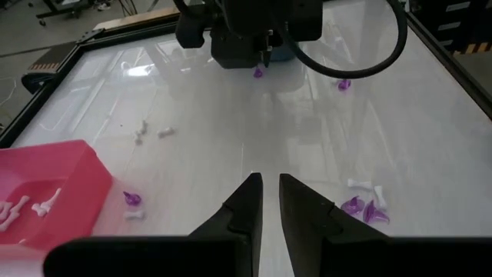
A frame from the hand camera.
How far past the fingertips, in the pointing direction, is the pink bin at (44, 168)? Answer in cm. I'd say 21.1 centimeters.
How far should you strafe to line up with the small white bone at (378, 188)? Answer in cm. 12.5 centimeters right to line up with the small white bone at (378, 188).
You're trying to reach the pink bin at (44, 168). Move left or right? Going by the photo, left.
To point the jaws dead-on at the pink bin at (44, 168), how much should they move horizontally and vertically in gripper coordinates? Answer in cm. To center the pink bin at (44, 168) on the tool axis, the gripper moves 29.4 centimeters left and 9.7 centimeters down.
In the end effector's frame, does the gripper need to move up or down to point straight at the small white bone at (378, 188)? For pointing at the small white bone at (378, 188), the required vertical shift in the gripper's own frame is down.
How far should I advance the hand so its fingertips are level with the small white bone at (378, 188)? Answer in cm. I'd say 12.9 centimeters.
